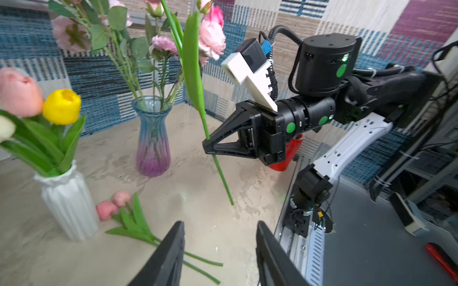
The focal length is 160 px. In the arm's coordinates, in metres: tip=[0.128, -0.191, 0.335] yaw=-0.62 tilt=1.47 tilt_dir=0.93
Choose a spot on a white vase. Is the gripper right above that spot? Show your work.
White vase: pixel (65, 196)
Spot straight below the gripper: below the picture
Gap right in the picture ≈ -0.239 m
Gap up in the picture ≈ 0.128 m
Picture right, in the arm's axes = (cos(yaw), sin(yaw)) = (cos(-0.62), sin(-0.62)) = (0.814, -0.581)
Picture up, in the arm's axes = (-sin(yaw), cos(yaw)) = (0.581, 0.814)
Move = gap right × picture right + gap up × picture up = -0.239 × (0.814, -0.581) + 0.128 × (0.581, 0.814) = (-0.120, 0.243) m
Goal = tip + move = (0.128, -0.191) + (-0.120, 0.243) = (0.008, 0.052) m
Distance to move = √((-0.120)² + 0.243²) = 0.271 m
Lined up (within 0.02 m)? 0.271 ≥ 0.02, so no
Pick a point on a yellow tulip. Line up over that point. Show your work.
Yellow tulip: pixel (62, 103)
Spot straight below the gripper: below the picture
Gap right in the picture ≈ -0.188 m
Gap up in the picture ≈ 0.127 m
Picture right, in the arm's axes = (cos(yaw), sin(yaw)) = (cos(-0.62), sin(-0.62)) = (0.814, -0.581)
Picture up, in the arm's axes = (-sin(yaw), cos(yaw)) = (0.581, 0.814)
Move = gap right × picture right + gap up × picture up = -0.188 × (0.814, -0.581) + 0.127 × (0.581, 0.814) = (-0.079, 0.213) m
Goal = tip + move = (0.128, -0.191) + (-0.079, 0.213) = (0.049, 0.022) m
Distance to move = √((-0.079)² + 0.213²) = 0.227 m
Lined up before the move (within 0.02 m)? 0.227 ≥ 0.02, so no
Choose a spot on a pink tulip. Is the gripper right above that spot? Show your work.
Pink tulip: pixel (107, 209)
Spot straight below the gripper: below the picture
Gap right in the picture ≈ -0.220 m
Gap up in the picture ≈ 0.179 m
Picture right, in the arm's axes = (cos(yaw), sin(yaw)) = (cos(-0.62), sin(-0.62)) = (0.814, -0.581)
Picture up, in the arm's axes = (-sin(yaw), cos(yaw)) = (0.581, 0.814)
Move = gap right × picture right + gap up × picture up = -0.220 × (0.814, -0.581) + 0.179 × (0.581, 0.814) = (-0.075, 0.274) m
Goal = tip + move = (0.128, -0.191) + (-0.075, 0.274) = (0.053, 0.083) m
Distance to move = √((-0.075)² + 0.274²) = 0.284 m
Lined up (within 0.02 m)? 0.284 ≥ 0.02, so no
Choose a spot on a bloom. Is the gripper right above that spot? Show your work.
Bloom: pixel (212, 38)
Spot straight below the gripper: below the picture
Gap right in the picture ≈ -0.030 m
Gap up in the picture ≈ 0.320 m
Picture right, in the arm's axes = (cos(yaw), sin(yaw)) = (cos(-0.62), sin(-0.62)) = (0.814, -0.581)
Picture up, in the arm's axes = (-sin(yaw), cos(yaw)) = (0.581, 0.814)
Move = gap right × picture right + gap up × picture up = -0.030 × (0.814, -0.581) + 0.320 × (0.581, 0.814) = (0.162, 0.278) m
Goal = tip + move = (0.128, -0.191) + (0.162, 0.278) = (0.290, 0.087) m
Distance to move = √(0.162² + 0.278²) = 0.322 m
Lined up (within 0.02 m)? 0.322 ≥ 0.02, so no
